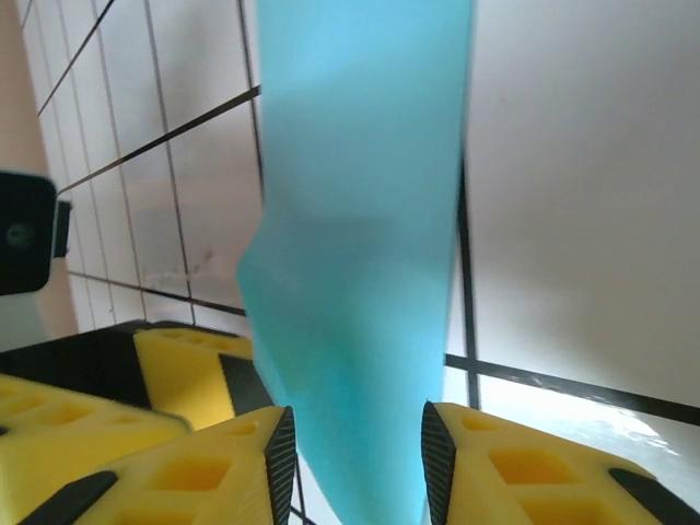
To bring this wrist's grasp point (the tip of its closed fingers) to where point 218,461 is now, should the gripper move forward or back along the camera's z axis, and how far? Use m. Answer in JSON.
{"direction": "back", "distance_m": 0.023}

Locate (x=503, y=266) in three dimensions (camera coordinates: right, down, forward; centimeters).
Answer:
(4.0, 0.0, 11.2)

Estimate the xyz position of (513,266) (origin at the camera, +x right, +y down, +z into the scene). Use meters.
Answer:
(0.042, 0.000, 0.110)

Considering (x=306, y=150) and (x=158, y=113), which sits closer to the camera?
(x=306, y=150)

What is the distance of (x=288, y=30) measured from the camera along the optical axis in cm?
15.9

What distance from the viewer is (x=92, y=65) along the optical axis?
0.341 meters

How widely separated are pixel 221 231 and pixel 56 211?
0.078m

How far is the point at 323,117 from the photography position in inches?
6.01

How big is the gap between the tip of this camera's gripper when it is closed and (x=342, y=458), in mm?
96

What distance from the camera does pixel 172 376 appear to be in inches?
6.17

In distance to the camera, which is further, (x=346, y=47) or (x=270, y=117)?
(x=270, y=117)

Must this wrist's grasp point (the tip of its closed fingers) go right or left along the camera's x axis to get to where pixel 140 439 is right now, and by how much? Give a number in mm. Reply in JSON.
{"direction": "left", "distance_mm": 47}

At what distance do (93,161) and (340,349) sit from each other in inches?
13.38

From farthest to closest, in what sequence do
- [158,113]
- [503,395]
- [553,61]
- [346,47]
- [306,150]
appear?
1. [158,113]
2. [306,150]
3. [346,47]
4. [503,395]
5. [553,61]

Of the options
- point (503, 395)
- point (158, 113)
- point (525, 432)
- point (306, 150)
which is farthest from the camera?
point (158, 113)

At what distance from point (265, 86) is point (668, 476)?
178mm

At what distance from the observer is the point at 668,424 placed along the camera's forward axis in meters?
0.090

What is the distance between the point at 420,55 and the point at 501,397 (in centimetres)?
9.7

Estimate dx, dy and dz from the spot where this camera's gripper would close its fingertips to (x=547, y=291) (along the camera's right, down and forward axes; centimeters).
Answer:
(4.6, -2.9, 1.1)

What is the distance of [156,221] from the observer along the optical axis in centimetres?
29.2

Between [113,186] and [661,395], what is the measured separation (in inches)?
15.04

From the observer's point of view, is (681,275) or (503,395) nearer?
(681,275)

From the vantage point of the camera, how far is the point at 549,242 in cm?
10.2

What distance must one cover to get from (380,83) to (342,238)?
0.053m

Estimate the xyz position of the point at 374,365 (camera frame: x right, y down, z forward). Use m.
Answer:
(0.009, 0.035, 0.155)

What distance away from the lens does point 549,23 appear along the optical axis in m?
0.094

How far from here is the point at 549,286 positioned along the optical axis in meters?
0.104
